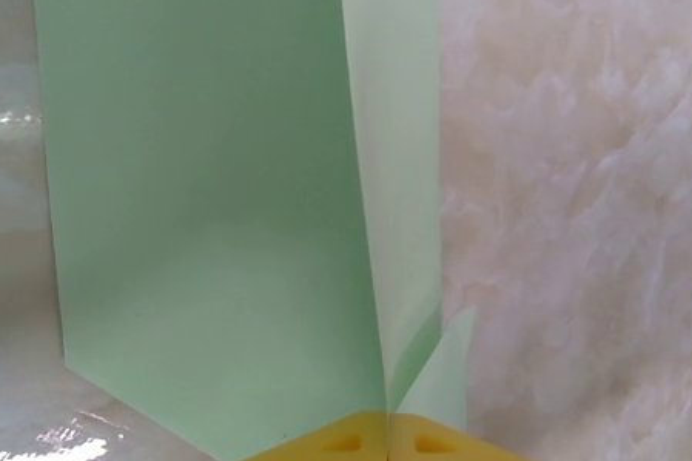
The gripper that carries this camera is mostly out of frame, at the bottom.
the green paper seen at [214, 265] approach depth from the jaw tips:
4cm.
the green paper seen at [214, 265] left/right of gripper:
Left.
